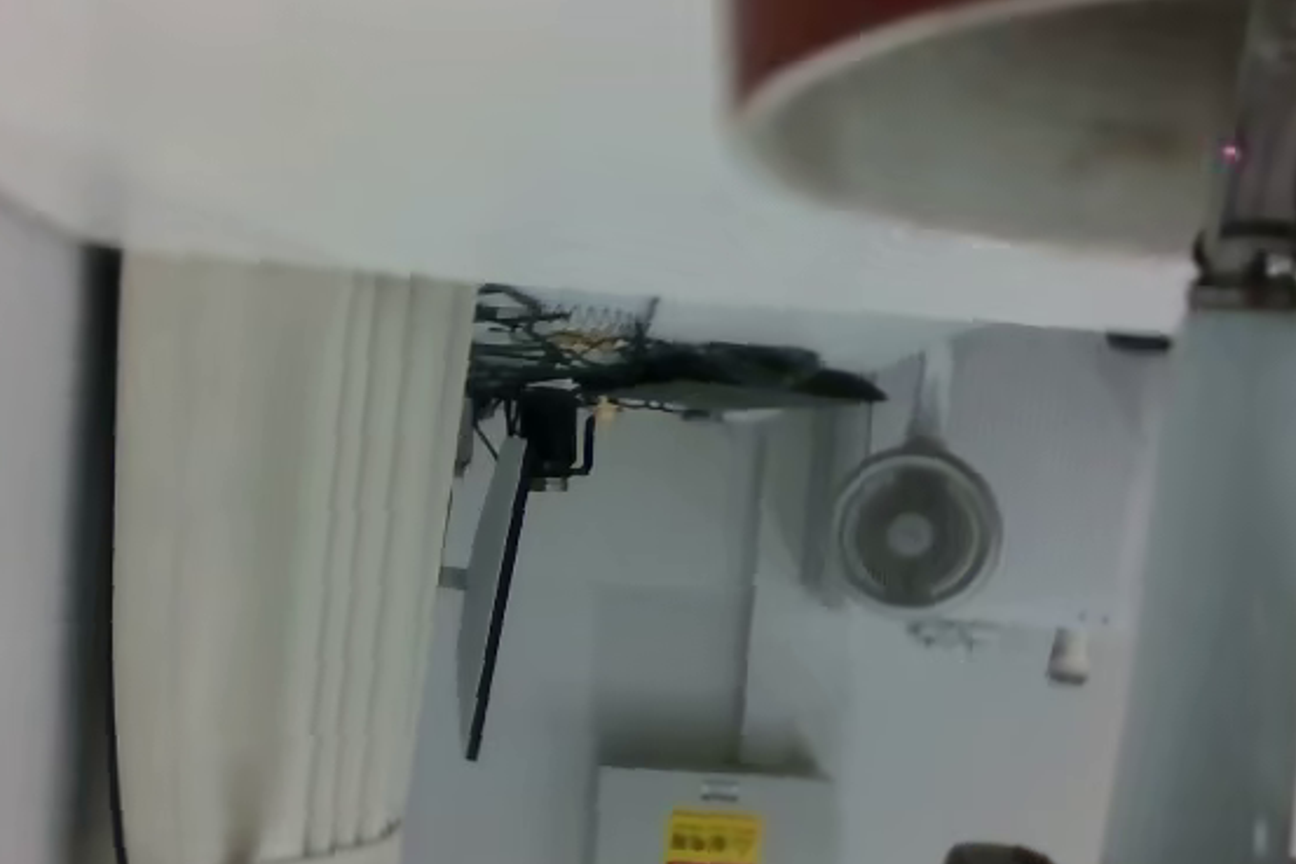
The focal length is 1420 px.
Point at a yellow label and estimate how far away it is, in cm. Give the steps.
Pixel: (711, 846)
Edges: (666, 842), (759, 849)
Span in pixels = sqrt((759 - 666)^2 + (849 - 842)^2) = 93 px
True span ≈ 23.3 cm
Depth = focal length * true span / span in pixels = 1420 * 23.3 / 93 = 355.8 cm
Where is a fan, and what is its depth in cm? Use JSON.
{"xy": [915, 530], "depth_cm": 313.3}
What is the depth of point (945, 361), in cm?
333.6
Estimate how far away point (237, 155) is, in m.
0.490
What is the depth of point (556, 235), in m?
0.575
